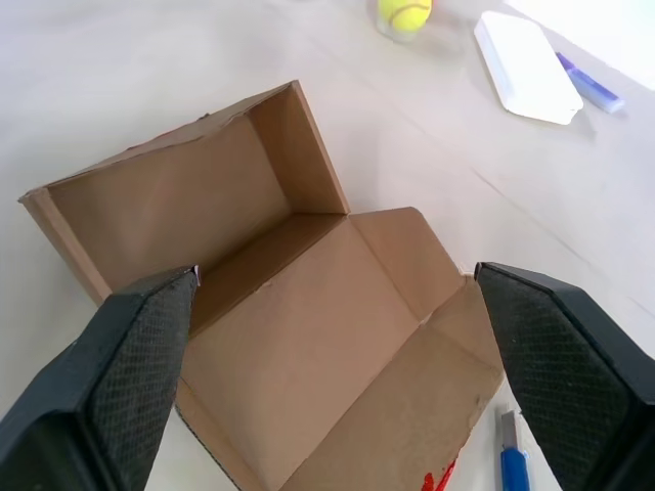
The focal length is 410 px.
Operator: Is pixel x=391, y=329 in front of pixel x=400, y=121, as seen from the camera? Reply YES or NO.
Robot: YES
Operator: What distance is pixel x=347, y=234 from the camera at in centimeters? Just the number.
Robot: 26.3
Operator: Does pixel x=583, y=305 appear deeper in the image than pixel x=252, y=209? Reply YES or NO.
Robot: NO
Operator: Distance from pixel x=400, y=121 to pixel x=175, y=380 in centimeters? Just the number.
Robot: 36.5
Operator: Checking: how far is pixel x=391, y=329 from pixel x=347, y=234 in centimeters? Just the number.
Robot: 6.9
